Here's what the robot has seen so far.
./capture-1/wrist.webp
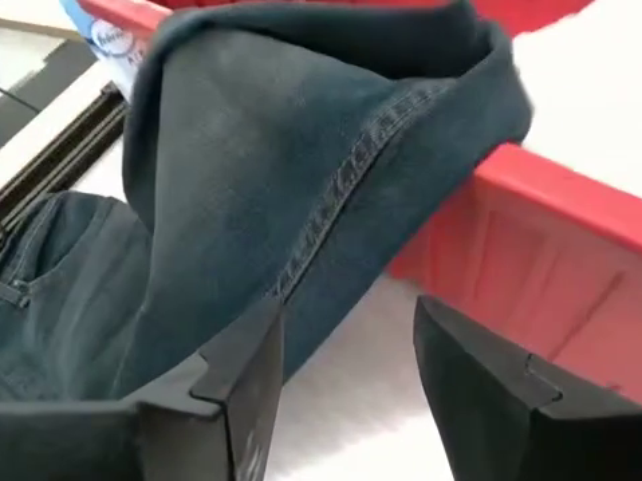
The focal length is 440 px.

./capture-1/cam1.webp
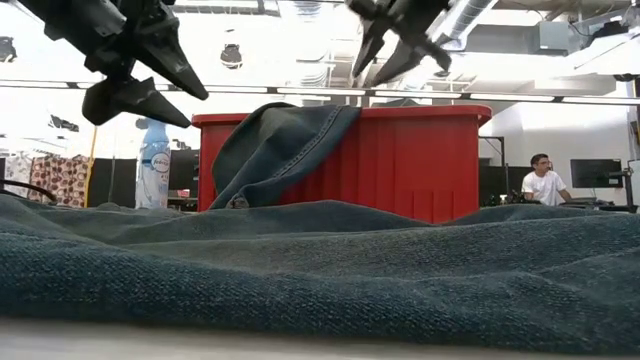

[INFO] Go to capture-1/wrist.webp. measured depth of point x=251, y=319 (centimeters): 8.8
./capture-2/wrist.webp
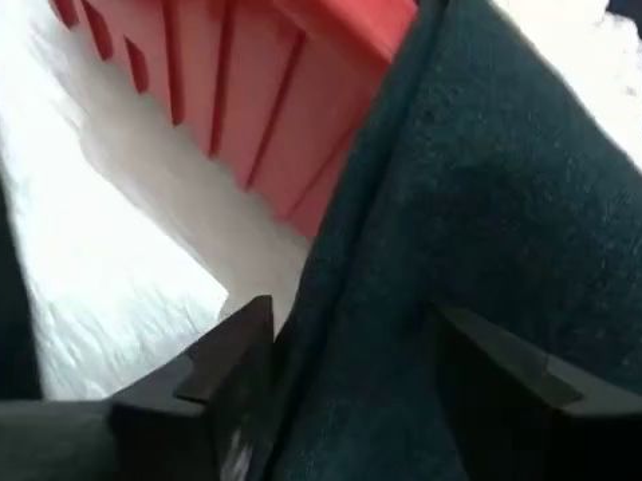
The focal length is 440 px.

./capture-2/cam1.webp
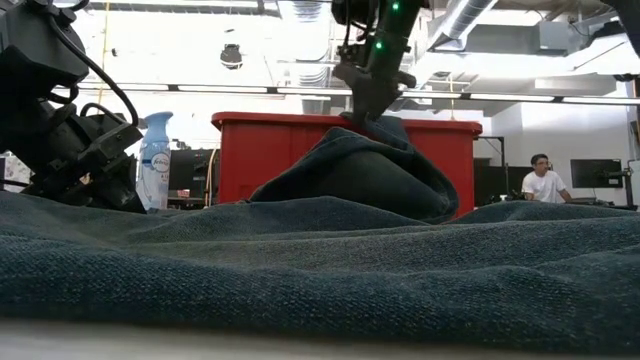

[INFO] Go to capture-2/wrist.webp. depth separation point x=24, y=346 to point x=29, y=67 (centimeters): 5.4
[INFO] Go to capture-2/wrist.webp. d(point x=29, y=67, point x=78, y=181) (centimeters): 9.6
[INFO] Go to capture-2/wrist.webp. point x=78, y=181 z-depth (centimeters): 29.3
